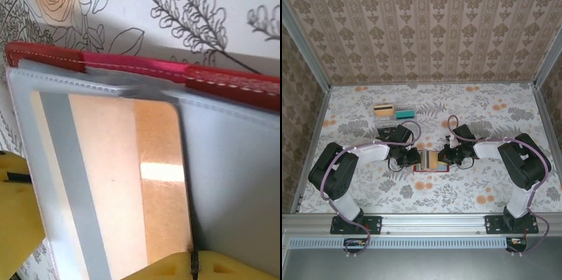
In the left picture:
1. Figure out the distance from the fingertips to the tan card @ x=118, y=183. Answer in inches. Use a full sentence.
Right now, the tan card @ x=118, y=183 is 1.2in from the gripper tips.
